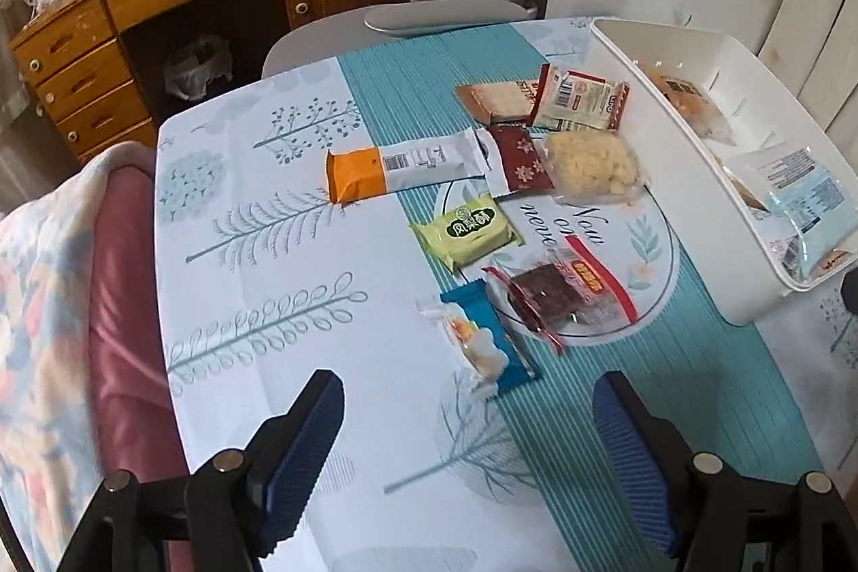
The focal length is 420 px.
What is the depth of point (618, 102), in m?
0.34
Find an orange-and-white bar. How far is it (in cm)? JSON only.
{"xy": [409, 166], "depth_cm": 32.2}
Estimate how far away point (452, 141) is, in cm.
33.9
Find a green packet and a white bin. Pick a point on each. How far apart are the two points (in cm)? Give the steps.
Green packet: at (469, 231), depth ≈ 29.9 cm
White bin: at (748, 316), depth ≈ 27.3 cm
Gap in the image plane ≈ 22.8 cm
Depth gap = 29.9 − 27.3 = 2.6 cm
Distance = √(gap in the image plane² + depth gap²) = √(22.8² + 2.6²) = 22.9 cm
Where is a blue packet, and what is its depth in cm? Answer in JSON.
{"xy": [490, 345], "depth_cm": 25.1}
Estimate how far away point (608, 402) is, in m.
0.10
